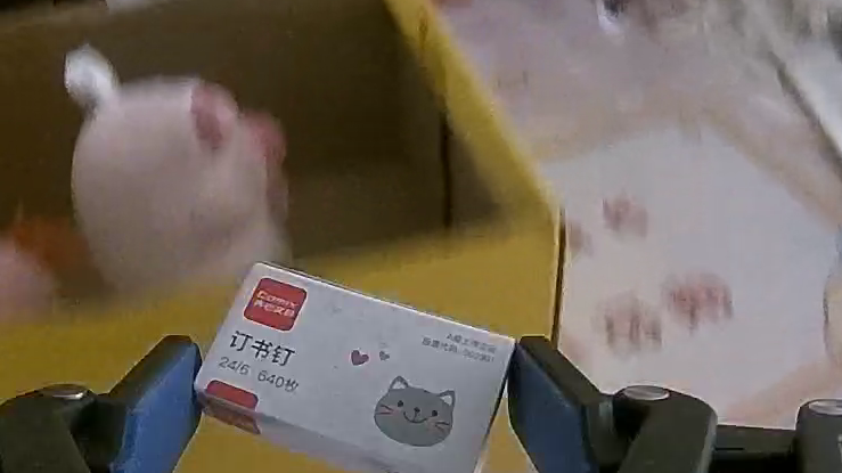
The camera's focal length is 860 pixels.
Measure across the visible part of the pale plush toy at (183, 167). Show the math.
True span ≈ 7.8 cm
Endpoints: (72, 173), (282, 162)
Span in pixels = √((282 − 72)² + (173 − 162)²) = 210 px
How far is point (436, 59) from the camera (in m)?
0.320
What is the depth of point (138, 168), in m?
0.292
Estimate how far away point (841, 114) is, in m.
0.432
